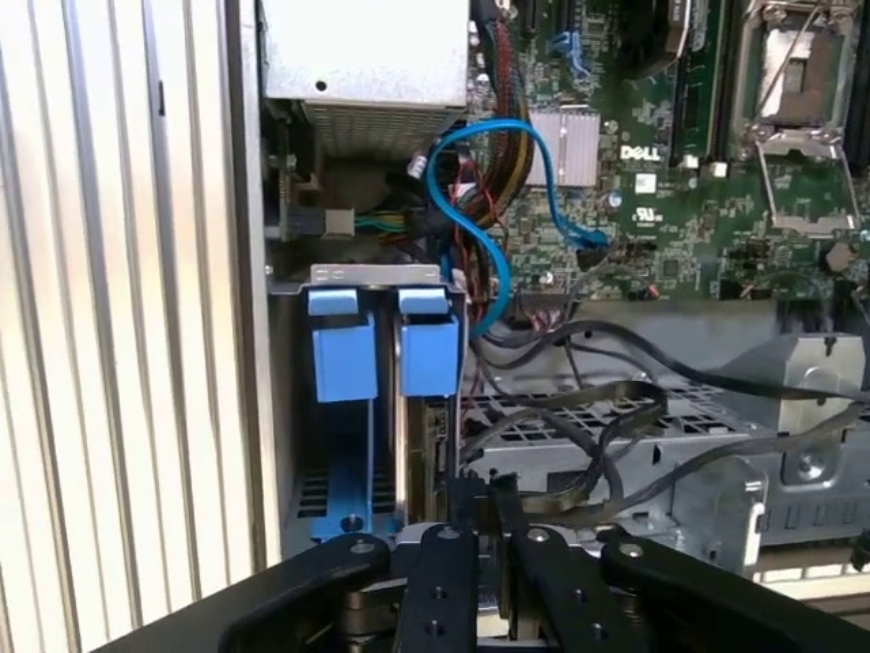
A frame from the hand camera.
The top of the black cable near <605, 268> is 0.9 in above the work surface.
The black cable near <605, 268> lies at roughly 13.4 in from the camera.
